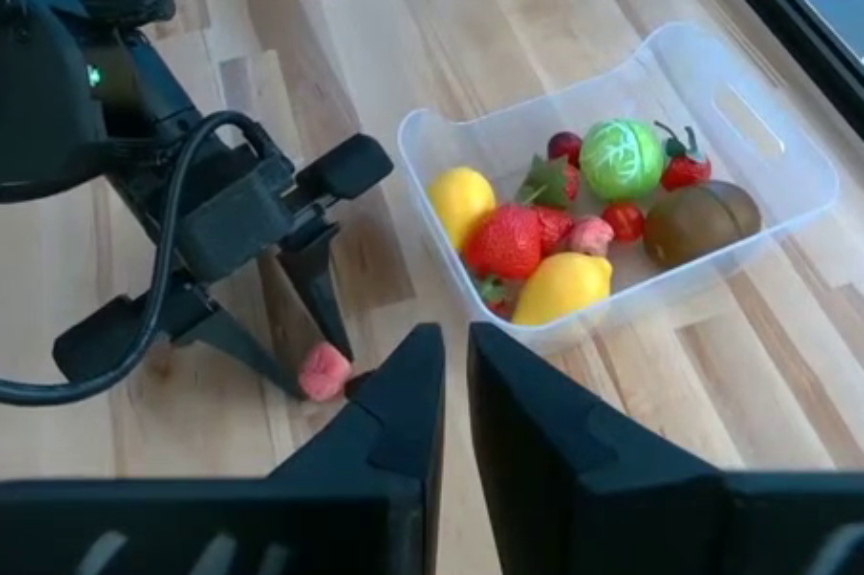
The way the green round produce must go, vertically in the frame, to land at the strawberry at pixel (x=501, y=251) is down.
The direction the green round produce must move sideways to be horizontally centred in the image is left.
